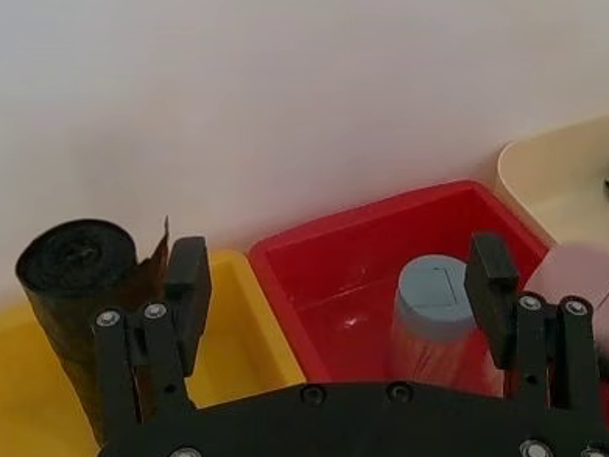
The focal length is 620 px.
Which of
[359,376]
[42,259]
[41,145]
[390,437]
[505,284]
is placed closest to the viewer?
[390,437]

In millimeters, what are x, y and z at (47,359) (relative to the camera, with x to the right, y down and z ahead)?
(-162, 82, 397)

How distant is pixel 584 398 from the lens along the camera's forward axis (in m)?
0.127

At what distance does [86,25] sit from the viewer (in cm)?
30.2

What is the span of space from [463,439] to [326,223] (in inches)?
13.63

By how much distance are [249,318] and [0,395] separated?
160 mm

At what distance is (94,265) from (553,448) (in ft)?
0.673

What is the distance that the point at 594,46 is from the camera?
1.528 ft

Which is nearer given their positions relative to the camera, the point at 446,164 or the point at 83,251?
the point at 83,251

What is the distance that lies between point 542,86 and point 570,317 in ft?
1.228

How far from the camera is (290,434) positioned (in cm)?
10.7

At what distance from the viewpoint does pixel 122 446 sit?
10.9cm

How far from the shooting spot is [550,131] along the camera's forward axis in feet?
1.650

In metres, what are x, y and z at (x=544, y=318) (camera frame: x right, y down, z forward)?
(0.057, 0.022, 0.146)

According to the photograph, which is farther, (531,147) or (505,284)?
(531,147)

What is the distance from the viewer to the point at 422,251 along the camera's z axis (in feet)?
1.609

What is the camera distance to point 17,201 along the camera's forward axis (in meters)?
0.344

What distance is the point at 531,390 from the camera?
0.132 metres

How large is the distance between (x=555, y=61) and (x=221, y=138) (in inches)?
10.52

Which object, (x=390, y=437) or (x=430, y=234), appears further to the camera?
(x=430, y=234)

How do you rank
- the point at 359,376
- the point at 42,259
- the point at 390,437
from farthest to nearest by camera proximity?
the point at 359,376
the point at 42,259
the point at 390,437

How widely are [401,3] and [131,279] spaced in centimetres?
23.5

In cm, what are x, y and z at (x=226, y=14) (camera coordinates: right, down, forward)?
(-4.2, -11.6, 32.9)
